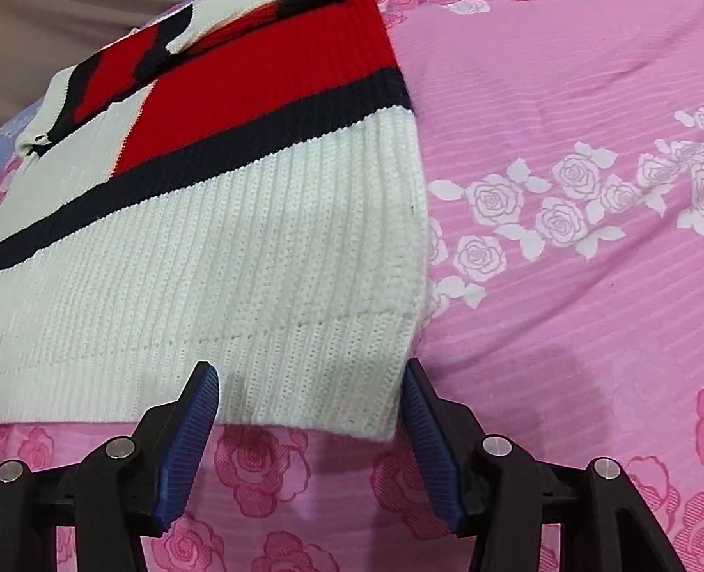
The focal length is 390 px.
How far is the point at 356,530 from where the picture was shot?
105 mm

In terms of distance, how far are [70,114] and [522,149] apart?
0.464 meters

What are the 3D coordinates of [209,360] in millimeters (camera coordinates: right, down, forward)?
(-54, 29, 144)

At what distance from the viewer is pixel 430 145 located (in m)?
0.175

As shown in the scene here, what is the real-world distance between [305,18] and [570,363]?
1.021 ft

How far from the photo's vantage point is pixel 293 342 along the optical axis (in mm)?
137

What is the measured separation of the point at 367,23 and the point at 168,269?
0.704ft

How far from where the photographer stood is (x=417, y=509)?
10.3 cm

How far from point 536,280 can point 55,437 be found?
0.225 metres

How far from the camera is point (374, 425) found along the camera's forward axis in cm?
11.7

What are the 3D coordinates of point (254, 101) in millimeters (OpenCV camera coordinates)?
(-59, -116, 226)

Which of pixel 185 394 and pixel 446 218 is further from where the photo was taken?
pixel 446 218

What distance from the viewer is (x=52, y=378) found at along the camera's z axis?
0.163 m

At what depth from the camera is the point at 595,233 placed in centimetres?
12.9

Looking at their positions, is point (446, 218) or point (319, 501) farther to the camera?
point (446, 218)

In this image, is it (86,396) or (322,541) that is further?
(86,396)

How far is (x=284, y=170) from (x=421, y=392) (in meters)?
0.126

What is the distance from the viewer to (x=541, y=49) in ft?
0.635

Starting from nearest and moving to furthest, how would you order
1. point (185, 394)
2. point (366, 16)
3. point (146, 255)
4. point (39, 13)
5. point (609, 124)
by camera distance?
1. point (185, 394)
2. point (609, 124)
3. point (146, 255)
4. point (366, 16)
5. point (39, 13)

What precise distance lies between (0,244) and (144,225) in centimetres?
21.9

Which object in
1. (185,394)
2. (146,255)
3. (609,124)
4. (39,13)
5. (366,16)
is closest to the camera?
(185,394)

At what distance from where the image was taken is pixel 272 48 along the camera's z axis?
0.848 feet

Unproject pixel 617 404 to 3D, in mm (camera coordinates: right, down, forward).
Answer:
(83, 37, 99)
